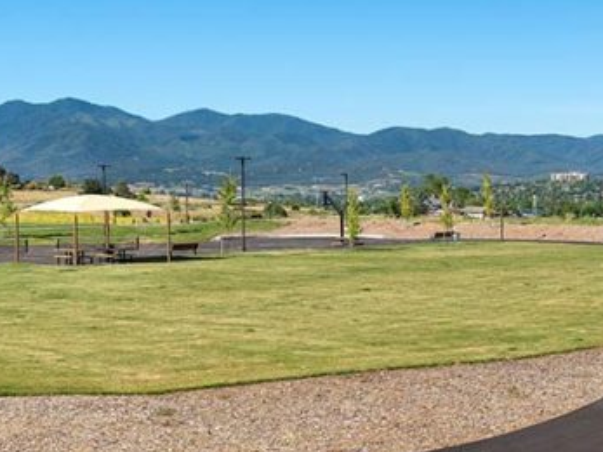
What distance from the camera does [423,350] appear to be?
31.6m

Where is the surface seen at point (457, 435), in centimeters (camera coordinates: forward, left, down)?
(2160, -276, 377)

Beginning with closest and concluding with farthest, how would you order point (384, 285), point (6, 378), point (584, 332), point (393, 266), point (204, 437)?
point (204, 437) → point (6, 378) → point (584, 332) → point (384, 285) → point (393, 266)

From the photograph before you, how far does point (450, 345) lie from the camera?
32.7 meters

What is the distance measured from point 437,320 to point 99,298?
13.4 meters

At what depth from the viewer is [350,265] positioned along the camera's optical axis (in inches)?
2573

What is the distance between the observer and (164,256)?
233 ft

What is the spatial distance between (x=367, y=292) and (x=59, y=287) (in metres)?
12.7

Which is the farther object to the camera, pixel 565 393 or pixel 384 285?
pixel 384 285

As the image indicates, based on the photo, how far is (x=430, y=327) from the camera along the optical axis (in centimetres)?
3678

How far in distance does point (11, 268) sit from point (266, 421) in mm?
38664

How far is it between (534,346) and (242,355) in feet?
26.5

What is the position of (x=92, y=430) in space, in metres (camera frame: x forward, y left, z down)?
(20.93, 3.77, 3.71)

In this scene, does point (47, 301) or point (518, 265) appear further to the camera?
point (518, 265)

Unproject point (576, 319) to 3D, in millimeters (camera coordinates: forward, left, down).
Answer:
(39868, -8775, 3063)

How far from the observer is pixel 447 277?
2262 inches

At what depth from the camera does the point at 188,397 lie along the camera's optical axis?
24.3 m

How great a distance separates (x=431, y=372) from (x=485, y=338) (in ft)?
22.7

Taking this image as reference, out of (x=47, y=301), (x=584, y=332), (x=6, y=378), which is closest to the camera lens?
(x=6, y=378)

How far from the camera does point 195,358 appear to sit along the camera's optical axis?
1159 inches

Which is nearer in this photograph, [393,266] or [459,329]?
[459,329]

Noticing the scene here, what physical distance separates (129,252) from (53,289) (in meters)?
24.6

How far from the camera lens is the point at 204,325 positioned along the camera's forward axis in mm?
36486
